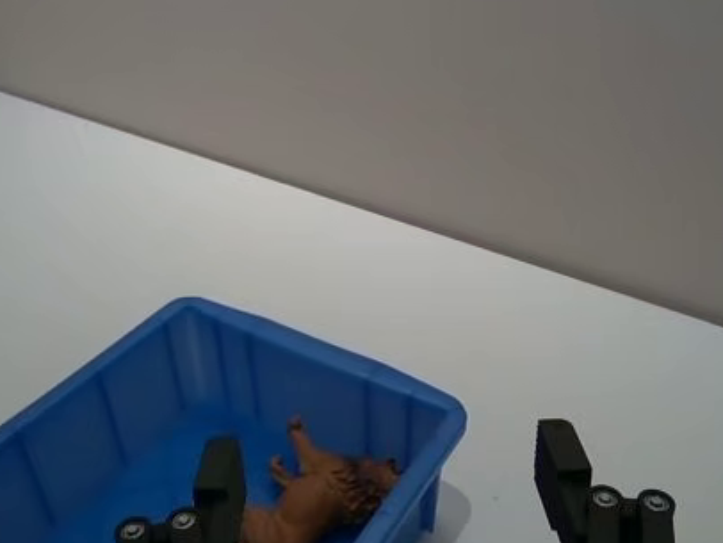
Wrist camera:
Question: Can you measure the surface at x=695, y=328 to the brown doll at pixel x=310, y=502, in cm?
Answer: 29.9

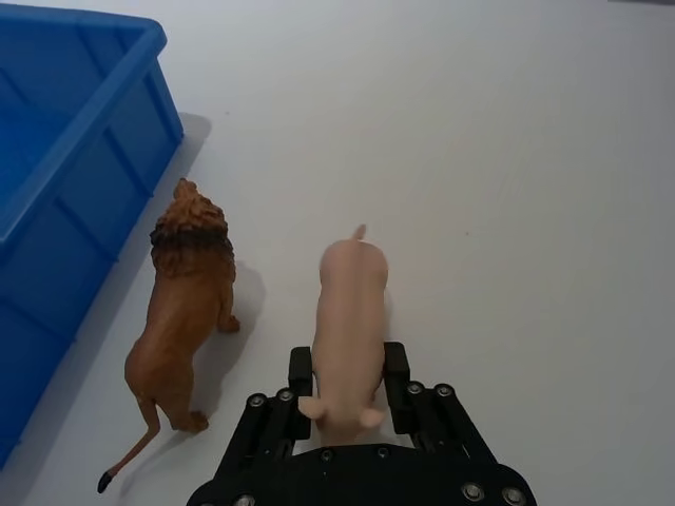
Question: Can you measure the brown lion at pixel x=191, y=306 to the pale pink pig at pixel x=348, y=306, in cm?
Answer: 6.1

